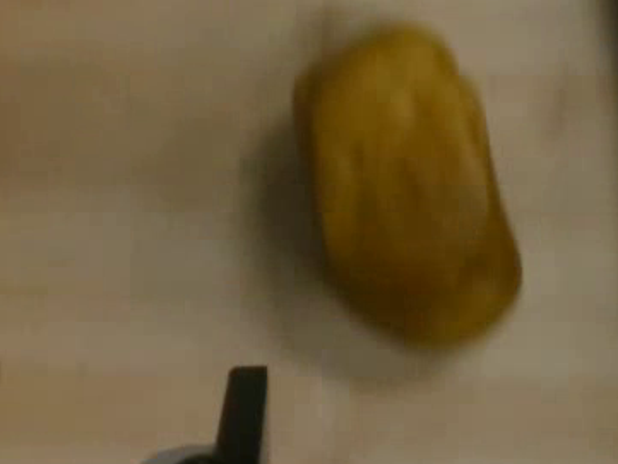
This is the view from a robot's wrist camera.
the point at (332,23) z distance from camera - 34.8 cm
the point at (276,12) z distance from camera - 35.0 cm
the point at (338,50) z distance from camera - 34.7 cm
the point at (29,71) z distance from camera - 34.9 cm
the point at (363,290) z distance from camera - 30.0 cm
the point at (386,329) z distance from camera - 31.7 cm
